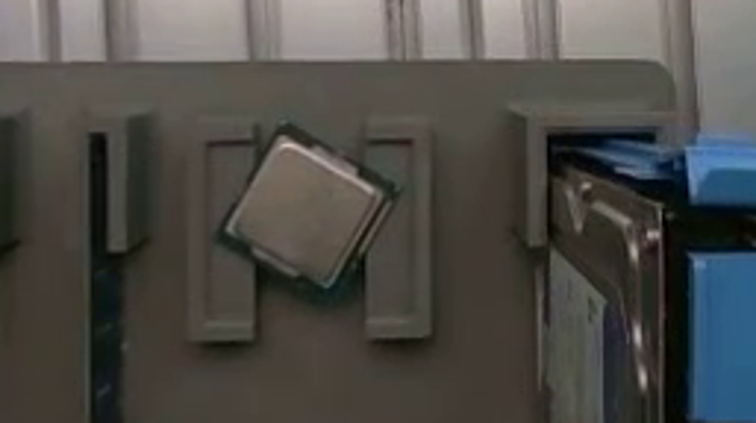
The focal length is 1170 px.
Treated as a south-up map, would the processor chip at (310, 210) lie to the south of the disk?
A: yes B: no
Answer:
A
Mirror the photo across its vertical centre line. From the disk, which way is the processor chip at (310, 210) now, right or left?
A: left B: right
Answer:
B
Using column numbers that increase to the right, is the column of the processor chip at (310, 210) the bigger number compared with the disk?
A: yes B: no
Answer:
B
If depth is the z coordinate along the optical axis, pointing away from the lens, is the depth of the disk lower than that of the processor chip at (310, 210)?
A: yes B: no
Answer:
A
Flicking between left and right images of a stereo camera here, which would appear to jump more: the processor chip at (310, 210) or the disk?
A: the disk B: the processor chip
Answer:
A
